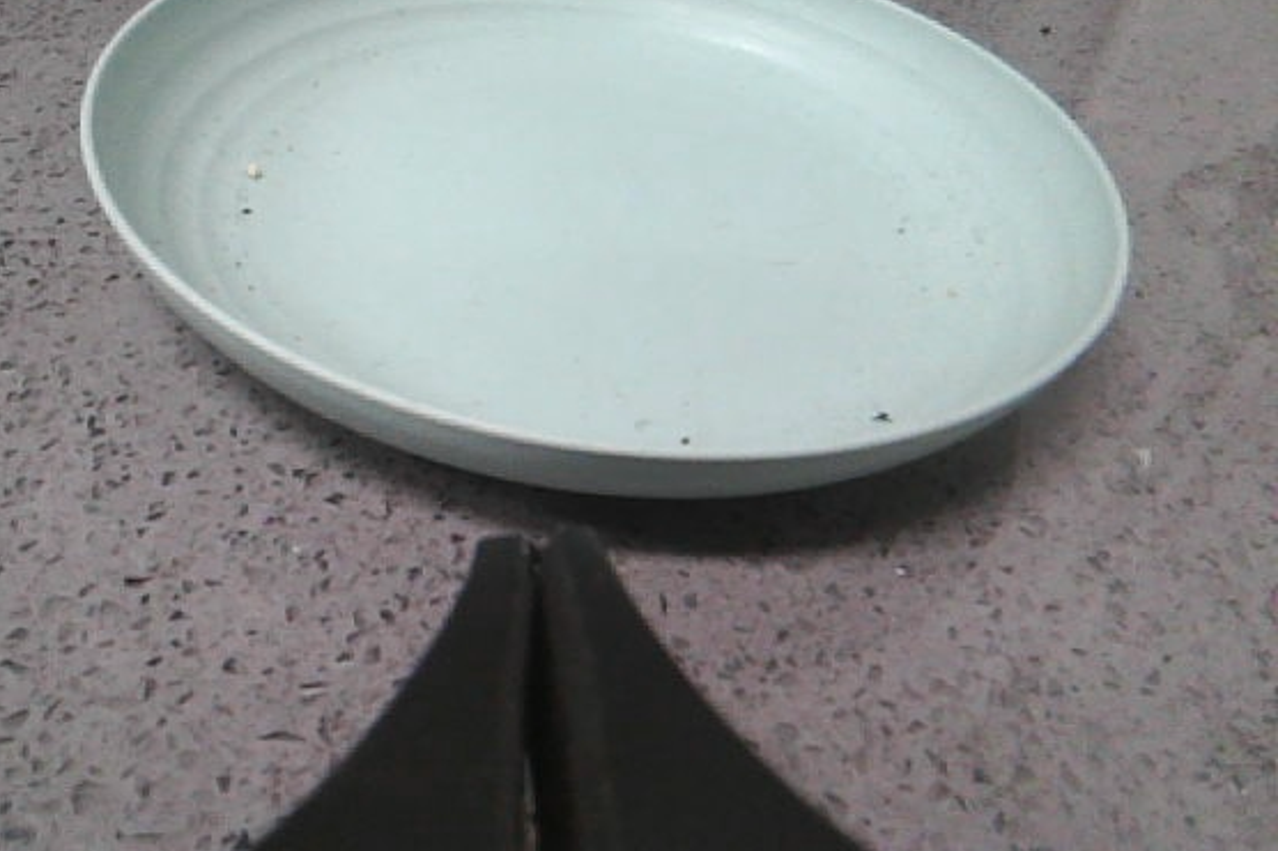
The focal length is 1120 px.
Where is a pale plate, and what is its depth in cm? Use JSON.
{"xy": [601, 198], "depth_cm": 24.4}
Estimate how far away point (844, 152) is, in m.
0.27
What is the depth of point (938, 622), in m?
0.17
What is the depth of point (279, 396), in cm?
19.1
